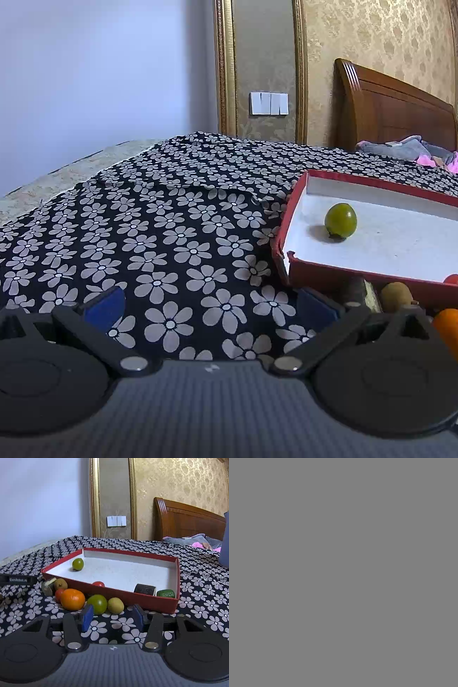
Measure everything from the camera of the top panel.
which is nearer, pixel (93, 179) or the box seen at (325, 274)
The box seen at (325, 274) sits closer.
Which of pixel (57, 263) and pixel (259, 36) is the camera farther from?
That's pixel (259, 36).
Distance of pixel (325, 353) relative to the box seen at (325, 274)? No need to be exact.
Approximately 12 centimetres.
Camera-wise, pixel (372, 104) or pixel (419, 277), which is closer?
It looks like pixel (419, 277) is nearer.
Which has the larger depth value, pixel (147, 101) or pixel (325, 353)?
Pixel (147, 101) is further.
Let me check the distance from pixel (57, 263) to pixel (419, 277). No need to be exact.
It comes to 34 centimetres.
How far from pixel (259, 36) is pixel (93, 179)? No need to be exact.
About 84 centimetres apart.
